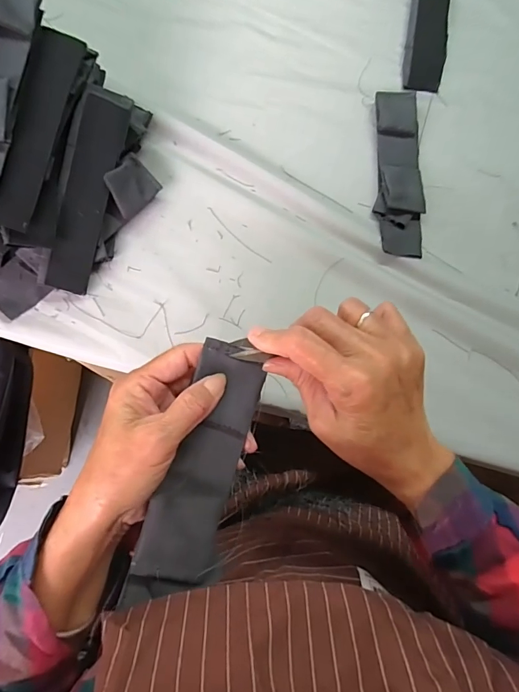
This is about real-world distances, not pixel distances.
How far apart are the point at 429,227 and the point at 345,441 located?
0.295m

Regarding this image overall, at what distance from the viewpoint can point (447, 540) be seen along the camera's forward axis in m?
0.244

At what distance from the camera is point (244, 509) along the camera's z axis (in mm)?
397

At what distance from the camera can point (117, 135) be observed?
0.397 metres

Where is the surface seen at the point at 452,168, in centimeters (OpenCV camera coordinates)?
(21.4, -19.7, 44.2)

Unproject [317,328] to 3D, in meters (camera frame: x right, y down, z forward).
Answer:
(0.035, -0.011, 0.241)

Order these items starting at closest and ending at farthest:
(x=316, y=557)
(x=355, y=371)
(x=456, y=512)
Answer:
(x=355, y=371), (x=456, y=512), (x=316, y=557)

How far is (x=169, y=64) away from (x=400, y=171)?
0.999ft

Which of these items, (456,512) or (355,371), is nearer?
(355,371)

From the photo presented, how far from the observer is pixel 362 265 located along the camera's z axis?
0.410 m

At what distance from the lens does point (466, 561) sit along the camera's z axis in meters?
0.248

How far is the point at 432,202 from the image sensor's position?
43.1 cm

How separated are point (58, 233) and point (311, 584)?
357 millimetres

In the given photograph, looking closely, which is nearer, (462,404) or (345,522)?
(462,404)

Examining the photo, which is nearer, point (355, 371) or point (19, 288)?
point (355, 371)

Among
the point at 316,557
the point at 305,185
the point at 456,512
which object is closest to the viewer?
the point at 456,512

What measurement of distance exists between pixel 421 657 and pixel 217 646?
100 millimetres

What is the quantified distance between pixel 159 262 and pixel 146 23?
1.065 ft

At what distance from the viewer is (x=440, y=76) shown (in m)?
0.477

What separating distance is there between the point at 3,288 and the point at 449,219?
0.460 m

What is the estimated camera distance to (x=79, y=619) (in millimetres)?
251

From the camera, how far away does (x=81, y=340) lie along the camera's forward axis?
15.14 inches

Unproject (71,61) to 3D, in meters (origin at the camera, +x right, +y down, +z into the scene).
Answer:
(-0.172, -0.260, 0.366)
